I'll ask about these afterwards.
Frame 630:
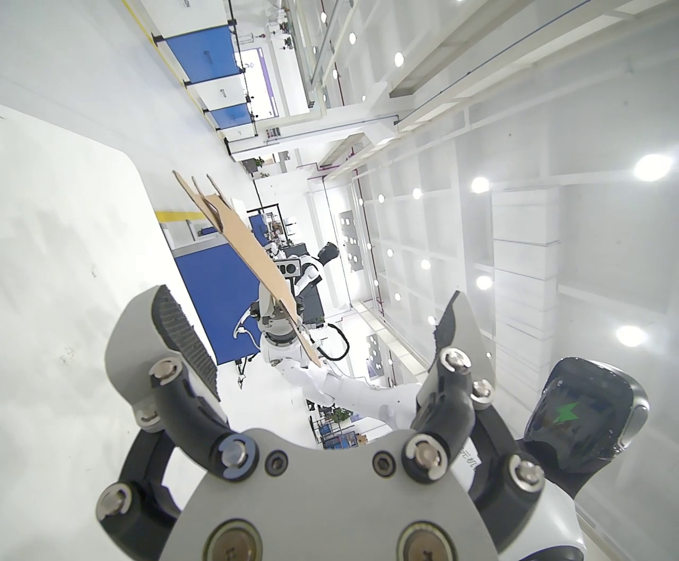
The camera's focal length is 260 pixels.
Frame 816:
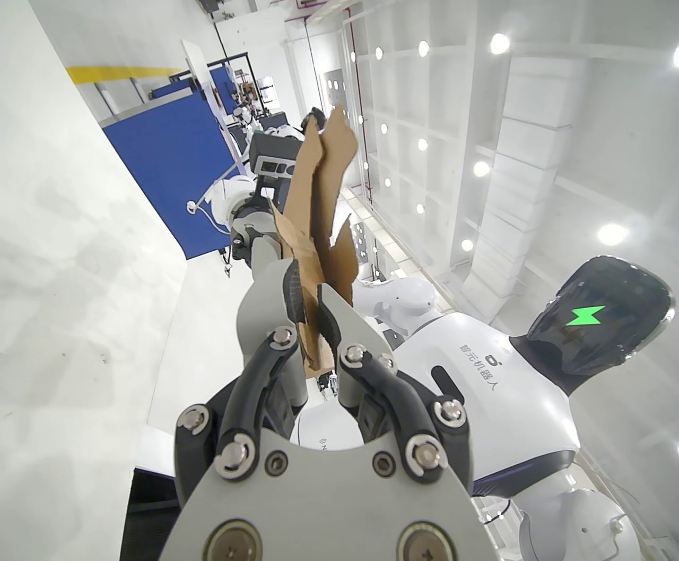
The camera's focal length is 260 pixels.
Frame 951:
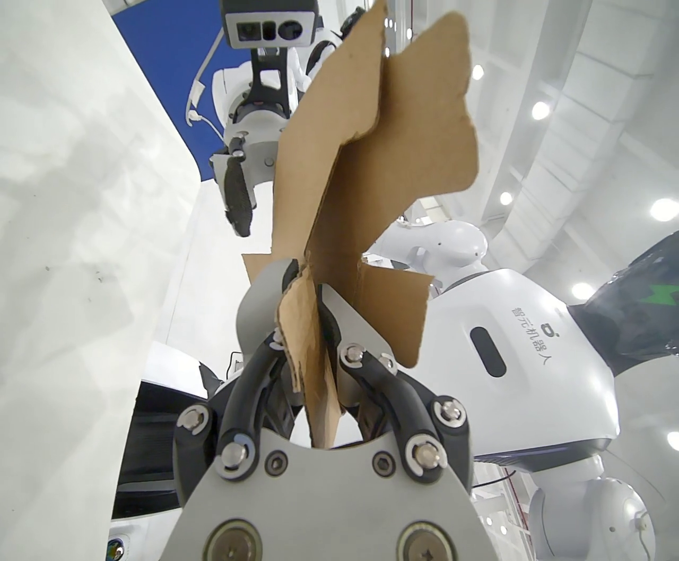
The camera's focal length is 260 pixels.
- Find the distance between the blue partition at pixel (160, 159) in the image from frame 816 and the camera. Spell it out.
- Ninety-six centimetres.
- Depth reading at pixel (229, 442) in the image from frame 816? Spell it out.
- Six centimetres.
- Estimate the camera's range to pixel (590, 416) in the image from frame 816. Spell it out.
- Two hundred eighty-nine centimetres.
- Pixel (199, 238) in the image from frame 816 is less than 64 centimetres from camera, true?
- Nope.
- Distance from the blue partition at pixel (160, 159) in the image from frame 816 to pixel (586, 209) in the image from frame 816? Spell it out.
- Three hundred eighty-three centimetres.
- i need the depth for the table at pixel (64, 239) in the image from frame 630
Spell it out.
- Thirty-three centimetres.
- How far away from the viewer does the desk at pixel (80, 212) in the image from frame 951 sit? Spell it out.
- Twenty-six centimetres.
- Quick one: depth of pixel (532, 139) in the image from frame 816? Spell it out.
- Two hundred seventy-two centimetres.
